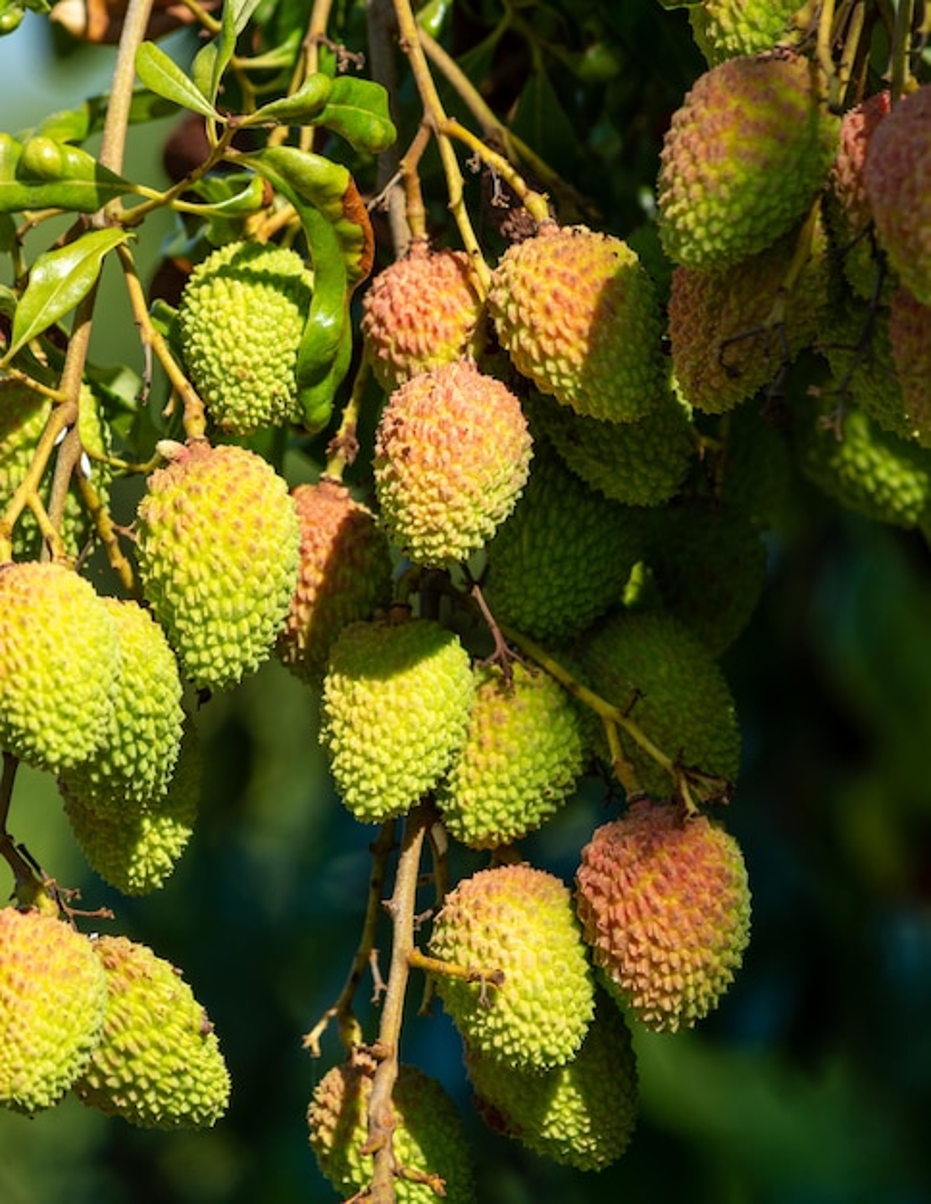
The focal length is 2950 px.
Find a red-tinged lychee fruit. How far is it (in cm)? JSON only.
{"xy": [664, 912], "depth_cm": 46.0}
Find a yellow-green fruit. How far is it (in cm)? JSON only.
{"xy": [218, 558], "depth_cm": 45.1}
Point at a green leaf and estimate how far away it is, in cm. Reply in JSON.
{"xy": [170, 81], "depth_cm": 46.8}
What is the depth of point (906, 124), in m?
0.396
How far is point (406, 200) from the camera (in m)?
0.498
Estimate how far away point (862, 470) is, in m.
0.545
